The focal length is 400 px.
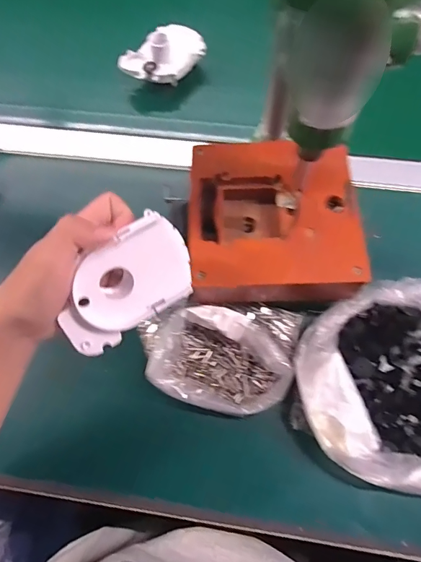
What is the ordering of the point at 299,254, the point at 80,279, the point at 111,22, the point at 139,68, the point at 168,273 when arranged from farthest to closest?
the point at 111,22, the point at 139,68, the point at 299,254, the point at 168,273, the point at 80,279

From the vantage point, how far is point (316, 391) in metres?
0.336

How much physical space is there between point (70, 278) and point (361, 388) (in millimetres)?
252

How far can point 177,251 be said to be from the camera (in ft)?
0.972

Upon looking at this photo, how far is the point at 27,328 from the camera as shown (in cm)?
26.2

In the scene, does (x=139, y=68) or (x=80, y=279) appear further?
(x=139, y=68)

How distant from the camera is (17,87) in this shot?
52.56 inches

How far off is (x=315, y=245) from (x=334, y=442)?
16.2 cm

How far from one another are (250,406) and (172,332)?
0.095 meters

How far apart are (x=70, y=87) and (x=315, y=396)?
1465mm

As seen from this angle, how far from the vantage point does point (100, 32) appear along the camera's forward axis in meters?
1.366

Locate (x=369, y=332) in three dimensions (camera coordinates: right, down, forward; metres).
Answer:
(0.144, 0.047, 0.365)

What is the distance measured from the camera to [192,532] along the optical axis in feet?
1.158

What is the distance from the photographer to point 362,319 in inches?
14.60

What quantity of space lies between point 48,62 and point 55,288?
54.59 inches

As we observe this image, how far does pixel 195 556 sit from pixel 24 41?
146.9 centimetres

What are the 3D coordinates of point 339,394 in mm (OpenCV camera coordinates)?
(107, 93, 332)

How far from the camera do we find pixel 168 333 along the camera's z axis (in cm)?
36.4

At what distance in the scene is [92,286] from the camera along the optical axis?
274 millimetres

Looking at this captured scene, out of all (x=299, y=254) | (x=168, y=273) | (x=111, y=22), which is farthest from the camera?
(x=111, y=22)

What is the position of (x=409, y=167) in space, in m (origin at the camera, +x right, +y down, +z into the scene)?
(0.245, -0.139, 0.495)

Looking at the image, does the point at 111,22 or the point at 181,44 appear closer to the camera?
the point at 181,44
